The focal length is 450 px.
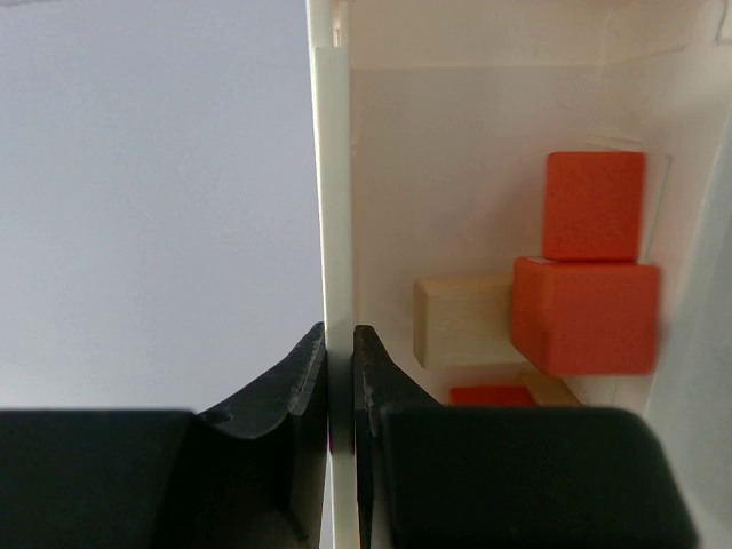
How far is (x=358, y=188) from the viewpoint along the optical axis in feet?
0.547

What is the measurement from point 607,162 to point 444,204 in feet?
0.197

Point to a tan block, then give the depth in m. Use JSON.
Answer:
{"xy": [463, 321], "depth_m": 0.181}

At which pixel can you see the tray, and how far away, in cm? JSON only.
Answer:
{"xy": [333, 172], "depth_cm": 10.8}

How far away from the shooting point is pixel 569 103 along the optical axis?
0.565 ft

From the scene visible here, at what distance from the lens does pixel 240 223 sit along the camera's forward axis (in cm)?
57.3

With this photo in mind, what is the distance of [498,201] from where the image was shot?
179 mm

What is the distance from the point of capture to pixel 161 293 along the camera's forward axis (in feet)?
1.859

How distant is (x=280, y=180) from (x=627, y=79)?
0.456 meters

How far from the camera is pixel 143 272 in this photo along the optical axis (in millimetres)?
563

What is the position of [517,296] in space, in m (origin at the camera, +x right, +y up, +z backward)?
(0.062, -0.006, -0.177)

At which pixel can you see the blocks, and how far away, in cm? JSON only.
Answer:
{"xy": [586, 315], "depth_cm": 15.6}

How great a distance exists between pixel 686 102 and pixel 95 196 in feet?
1.963

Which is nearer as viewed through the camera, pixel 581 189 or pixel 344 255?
pixel 344 255

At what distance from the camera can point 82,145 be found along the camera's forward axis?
540 mm

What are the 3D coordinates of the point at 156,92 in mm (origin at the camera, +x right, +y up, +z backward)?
(-250, 231, -538)

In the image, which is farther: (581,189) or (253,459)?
(581,189)

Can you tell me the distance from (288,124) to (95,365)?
15.20 inches

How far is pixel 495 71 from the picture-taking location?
0.167 m

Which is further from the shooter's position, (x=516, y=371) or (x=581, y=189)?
(x=516, y=371)
